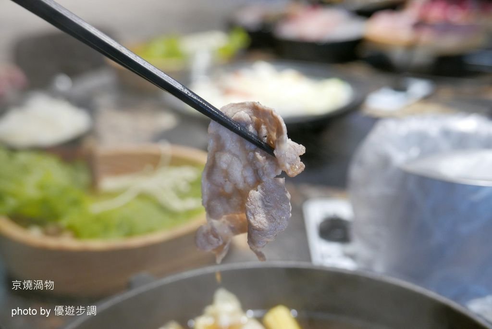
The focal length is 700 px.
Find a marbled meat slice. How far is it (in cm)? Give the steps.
Position in the image: (247, 180)
Opposite edges: (219, 260), (261, 105)
Apparent span = √((261 − 219)² + (260 − 105)²) = 161 px
True span ≈ 10.1 cm
Distance from the camera = focal length × true span ÷ apparent span = 700 × 10.1 ÷ 161 = 43.9 cm
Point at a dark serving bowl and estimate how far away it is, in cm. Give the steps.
Position in the image: (318, 50)
Opposite edges: (275, 48), (357, 52)
Apparent span = √((357 − 275)² + (52 − 48)²) = 82 px
True span ≈ 13.0 cm
Distance from the camera = focal length × true span ÷ apparent span = 700 × 13.0 ÷ 82 = 111.0 cm
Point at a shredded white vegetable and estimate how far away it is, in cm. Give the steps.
Position in the image: (152, 186)
Opposite edges: (92, 205), (200, 175)
Apparent span = √((200 − 92)² + (205 − 175)²) = 112 px
True span ≈ 10.1 cm
Distance from the camera = focal length × true span ÷ apparent span = 700 × 10.1 ÷ 112 = 63.1 cm
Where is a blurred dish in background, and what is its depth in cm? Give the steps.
Position in the image: (277, 89)
Opposite edges: (169, 99), (354, 95)
Apparent span = √((354 − 169)² + (99 − 95)²) = 185 px
True span ≈ 23.6 cm
Distance from the camera = focal length × true span ÷ apparent span = 700 × 23.6 ÷ 185 = 89.3 cm
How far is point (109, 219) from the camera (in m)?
0.579
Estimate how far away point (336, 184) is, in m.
0.678
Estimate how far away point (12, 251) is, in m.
0.552
